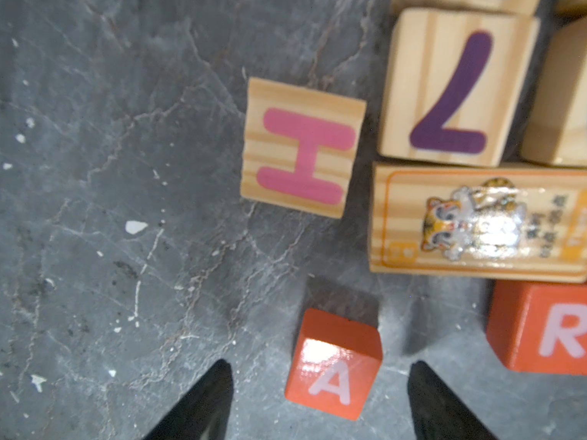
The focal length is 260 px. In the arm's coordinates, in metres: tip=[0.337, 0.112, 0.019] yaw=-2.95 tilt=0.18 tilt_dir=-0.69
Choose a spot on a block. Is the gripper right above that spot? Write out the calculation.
Block: pixel (334, 365)
Spot straight below the gripper: (326, 371)
Offset right in the picture ≈ 0.004 m
Offset up in the picture ≈ 0.006 m
Picture right, in the arm's axes = (cos(yaw), sin(yaw)) = (cos(-2.95), sin(-2.95)) = (-0.982, -0.190)
Picture up, in the arm's axes = (-sin(yaw), cos(yaw)) = (0.190, -0.982)
Move = offset right * picture right + offset up * picture up = 0.004 * (-0.982, -0.190) + 0.006 * (0.190, -0.982) = (-0.003, -0.007) m
Target = tip + move = (0.337, 0.112) + (-0.003, -0.007) = (0.334, 0.105) m
Length of the move = sqrt((-0.003)^2 + (-0.007)^2) = 0.008 m
Lined up (within 0.02 m)? 0.008 < 0.02, so yes
